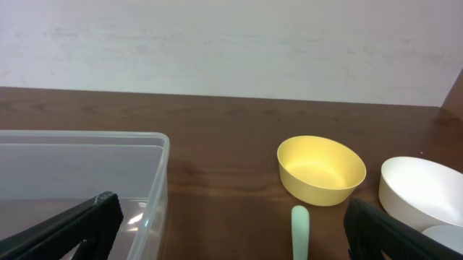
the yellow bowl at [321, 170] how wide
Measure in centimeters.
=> about 11.3 centimeters
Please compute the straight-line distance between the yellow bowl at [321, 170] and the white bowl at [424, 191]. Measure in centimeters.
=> about 13.9 centimeters
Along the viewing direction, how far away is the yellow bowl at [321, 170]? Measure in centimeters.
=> about 37.9 centimeters
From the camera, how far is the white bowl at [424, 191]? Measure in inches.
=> about 13.0 inches
